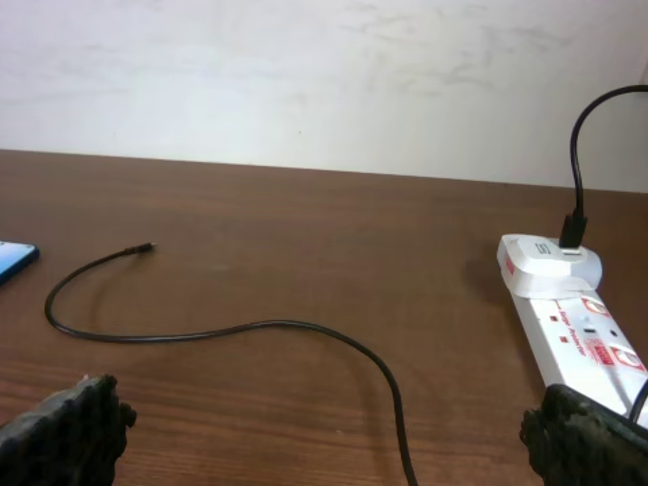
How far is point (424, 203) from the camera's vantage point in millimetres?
542

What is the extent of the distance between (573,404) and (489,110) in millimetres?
542

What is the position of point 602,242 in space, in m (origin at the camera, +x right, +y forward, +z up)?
(0.310, 0.477, 0.001)

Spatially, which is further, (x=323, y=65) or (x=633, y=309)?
(x=323, y=65)

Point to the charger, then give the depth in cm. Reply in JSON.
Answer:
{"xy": [274, 323], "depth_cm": 34.8}

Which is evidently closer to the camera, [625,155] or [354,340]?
[354,340]

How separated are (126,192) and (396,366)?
399 millimetres

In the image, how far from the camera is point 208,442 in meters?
0.26

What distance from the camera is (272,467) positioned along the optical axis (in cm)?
24.9

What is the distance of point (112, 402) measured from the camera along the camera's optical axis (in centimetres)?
9.2

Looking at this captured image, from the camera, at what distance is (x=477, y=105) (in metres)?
0.56

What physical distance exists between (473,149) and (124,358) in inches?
19.07

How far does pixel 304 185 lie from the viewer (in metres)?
0.57

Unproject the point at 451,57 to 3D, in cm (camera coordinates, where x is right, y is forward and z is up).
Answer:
(15.6, 52.8, 22.6)

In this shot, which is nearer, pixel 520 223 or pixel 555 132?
pixel 520 223

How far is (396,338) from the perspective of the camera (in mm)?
340

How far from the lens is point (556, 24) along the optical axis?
1.642 ft

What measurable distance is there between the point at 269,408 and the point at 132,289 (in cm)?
17.6
